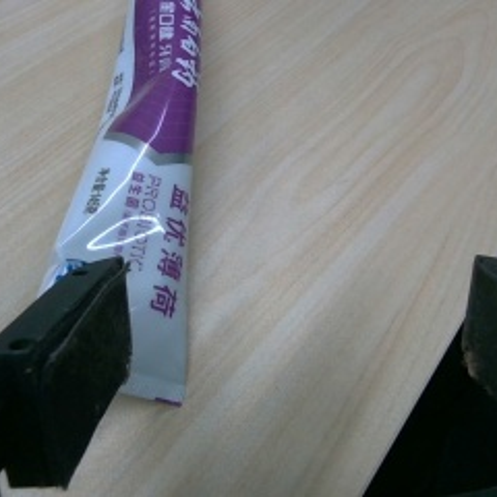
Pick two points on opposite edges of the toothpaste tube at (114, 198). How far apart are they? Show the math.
Physical size: about 3.2 cm
Edge pixels: (73, 197), (189, 202)
Size in pixels = sqrt((189 - 73)^2 + (202 - 197)^2) = 116 px
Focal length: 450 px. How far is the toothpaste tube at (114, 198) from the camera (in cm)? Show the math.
Distance from the camera = focal length * physical size / size in pixels = 450 * 3.2 / 116 = 12.4 cm
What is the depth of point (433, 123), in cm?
18.4
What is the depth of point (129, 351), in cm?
9.3
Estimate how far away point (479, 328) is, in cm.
9.0
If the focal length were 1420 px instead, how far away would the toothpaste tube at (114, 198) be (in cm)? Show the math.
Distance from the camera = focal length * physical size / size in pixels = 1420 * 3.2 / 116 = 39.2 cm
